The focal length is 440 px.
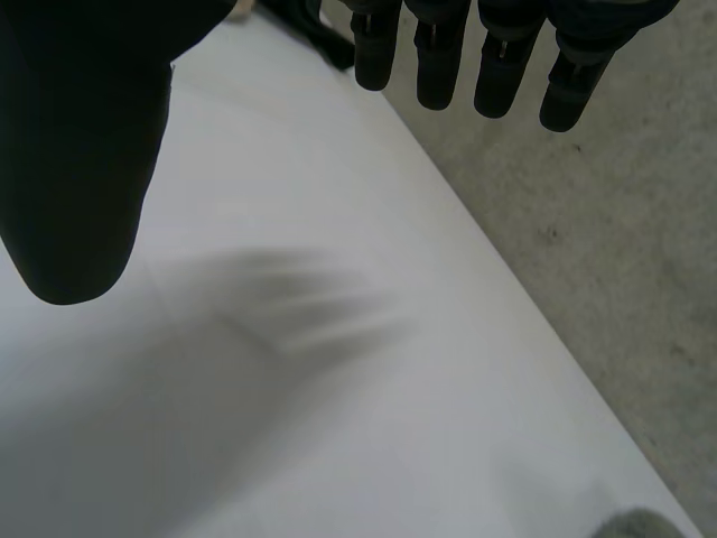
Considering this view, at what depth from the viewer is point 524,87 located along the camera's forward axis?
61.7 cm

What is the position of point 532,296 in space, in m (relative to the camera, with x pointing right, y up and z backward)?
(0.252, -0.044, -0.624)

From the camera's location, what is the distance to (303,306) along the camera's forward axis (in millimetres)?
252

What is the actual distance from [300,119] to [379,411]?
11.20 inches

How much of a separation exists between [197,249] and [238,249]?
26 mm

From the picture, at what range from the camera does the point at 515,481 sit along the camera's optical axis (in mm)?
296

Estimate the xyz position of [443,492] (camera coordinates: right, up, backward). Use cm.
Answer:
(4.8, -12.4, -23.9)

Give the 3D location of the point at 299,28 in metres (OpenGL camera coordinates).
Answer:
(-0.071, 0.307, -0.570)

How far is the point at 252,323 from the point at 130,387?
0.068 m

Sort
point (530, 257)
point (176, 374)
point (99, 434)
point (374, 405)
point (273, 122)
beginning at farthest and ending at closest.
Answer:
point (530, 257) > point (273, 122) > point (374, 405) > point (176, 374) > point (99, 434)

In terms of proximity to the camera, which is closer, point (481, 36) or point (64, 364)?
point (64, 364)

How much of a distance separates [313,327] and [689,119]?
1.764 ft

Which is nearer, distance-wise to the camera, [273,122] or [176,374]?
[176,374]

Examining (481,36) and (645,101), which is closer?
(645,101)

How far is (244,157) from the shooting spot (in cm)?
30.5

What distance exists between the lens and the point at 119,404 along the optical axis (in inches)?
5.98

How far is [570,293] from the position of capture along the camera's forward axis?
596 mm

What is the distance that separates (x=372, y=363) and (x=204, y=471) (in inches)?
4.94

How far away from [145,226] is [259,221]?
3.05 inches

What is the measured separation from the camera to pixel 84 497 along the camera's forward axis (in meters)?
0.129

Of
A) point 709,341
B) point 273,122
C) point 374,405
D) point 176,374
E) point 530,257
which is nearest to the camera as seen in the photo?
point 176,374

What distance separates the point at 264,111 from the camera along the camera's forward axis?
0.373 meters

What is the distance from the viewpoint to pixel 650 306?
545 millimetres
